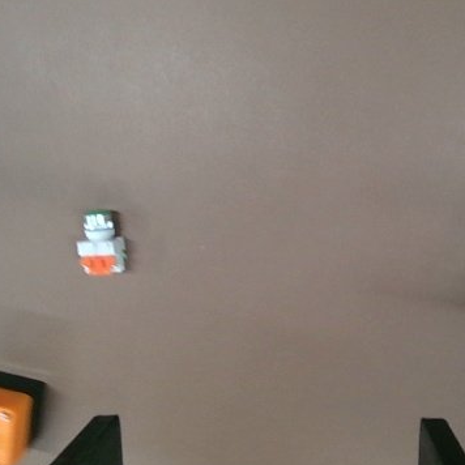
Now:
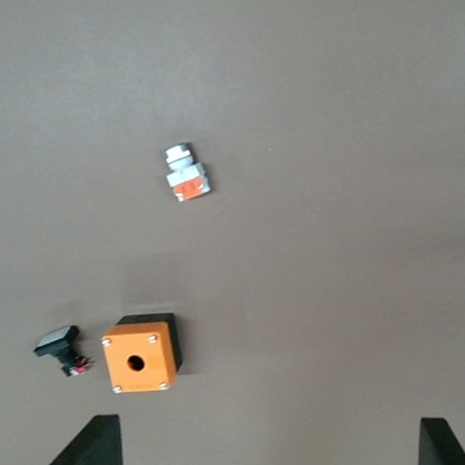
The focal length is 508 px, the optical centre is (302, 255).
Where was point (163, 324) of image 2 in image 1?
[26, 398]
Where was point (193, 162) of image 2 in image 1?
[114, 236]
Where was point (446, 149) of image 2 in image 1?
[390, 307]
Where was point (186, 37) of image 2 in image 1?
[146, 100]
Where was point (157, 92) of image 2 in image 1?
[97, 146]
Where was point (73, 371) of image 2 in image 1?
out of view
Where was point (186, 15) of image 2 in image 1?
[153, 77]
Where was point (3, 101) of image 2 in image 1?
out of view
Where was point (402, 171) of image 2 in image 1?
[338, 315]
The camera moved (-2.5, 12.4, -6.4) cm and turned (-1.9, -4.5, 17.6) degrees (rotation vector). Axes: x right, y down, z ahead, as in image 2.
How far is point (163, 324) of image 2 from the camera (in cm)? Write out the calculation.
In image 1: (26, 398)
Lens distortion: small
Without the rotation = (26, 398) rotated by (1.9, 4.5, -17.6) degrees = (128, 443)
Shift in y = 443 - 324 = 119 px
Pixels from centre = 443 - 255 = 188 px
Depth = (focal length × move down - pixels from centre × move ahead) / shift = (508 × 12.4 - 188 × (-6.4)) / 119 = (6299.2 - (-1203.2)) / 119 = 7502.4 / 119 = 63.0 cm
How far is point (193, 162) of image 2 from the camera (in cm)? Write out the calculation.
In image 1: (114, 236)
Lens distortion: small
Without the rotation = (114, 236) rotated by (1.9, 4.5, -17.6) degrees = (158, 270)
Shift in y = 270 - 162 = 108 px
Pixels from centre = 270 - 255 = 15 px
Depth = (focal length × move down - pixels from centre × move ahead) / shift = (508 × 12.4 - 15 × (-6.4)) / 108 = (6299.2 - (-96)) / 108 = 6395.2 / 108 = 59.2 cm
